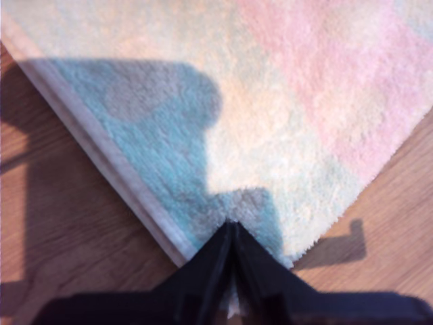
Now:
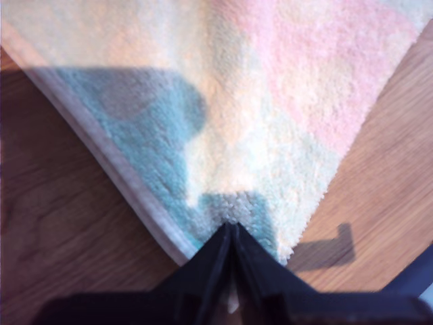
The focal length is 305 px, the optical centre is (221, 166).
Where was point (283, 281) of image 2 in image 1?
on the gripper
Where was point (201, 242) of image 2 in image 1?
moved
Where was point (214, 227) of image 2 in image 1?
moved
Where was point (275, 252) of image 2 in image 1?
hidden
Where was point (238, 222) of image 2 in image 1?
moved
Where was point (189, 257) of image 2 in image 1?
moved
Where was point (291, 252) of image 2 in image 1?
hidden
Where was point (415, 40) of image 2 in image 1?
out of view
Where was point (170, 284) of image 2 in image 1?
on the gripper
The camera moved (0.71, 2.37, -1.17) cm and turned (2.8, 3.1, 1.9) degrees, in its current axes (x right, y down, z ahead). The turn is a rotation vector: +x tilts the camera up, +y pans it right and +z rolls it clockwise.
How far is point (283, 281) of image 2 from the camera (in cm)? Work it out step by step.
Same point in image 1: it moves with the camera, so can't triangulate
Depth ≈ 8.4 cm
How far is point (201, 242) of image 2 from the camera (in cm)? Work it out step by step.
Same point in image 1: it moved, so can't triangulate
Depth ≈ 11.8 cm
